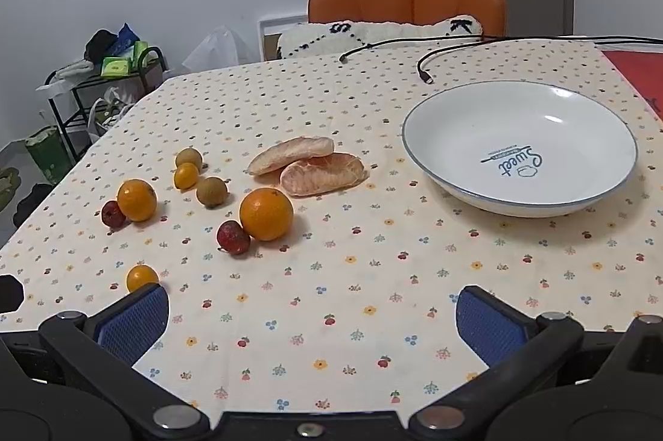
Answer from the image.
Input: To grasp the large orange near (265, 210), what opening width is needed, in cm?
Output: 4.1cm.
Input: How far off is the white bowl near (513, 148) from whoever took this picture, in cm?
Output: 38.9cm.
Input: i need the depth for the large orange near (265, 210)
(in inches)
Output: 13.3in.
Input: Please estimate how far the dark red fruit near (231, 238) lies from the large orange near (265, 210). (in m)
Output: 0.033m.
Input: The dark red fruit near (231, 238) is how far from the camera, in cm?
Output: 33.5cm.
